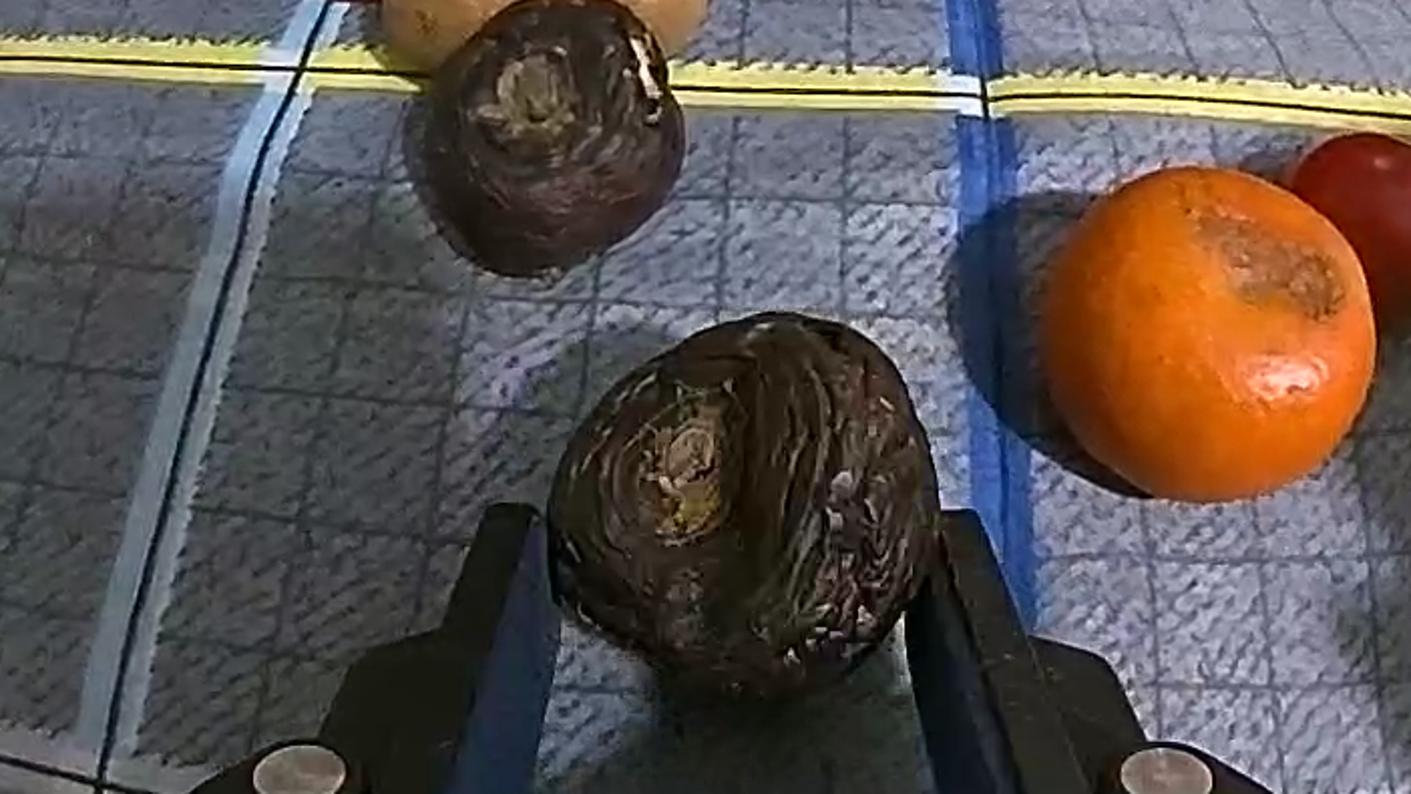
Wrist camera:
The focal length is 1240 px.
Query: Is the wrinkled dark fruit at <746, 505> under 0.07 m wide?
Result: Yes
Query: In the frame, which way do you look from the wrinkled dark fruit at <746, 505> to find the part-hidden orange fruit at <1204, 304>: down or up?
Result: up
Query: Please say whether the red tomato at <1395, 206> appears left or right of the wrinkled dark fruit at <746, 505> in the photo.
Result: right
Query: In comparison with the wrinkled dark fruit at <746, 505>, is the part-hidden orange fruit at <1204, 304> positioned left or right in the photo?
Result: right
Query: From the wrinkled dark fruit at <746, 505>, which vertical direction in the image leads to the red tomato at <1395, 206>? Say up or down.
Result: up
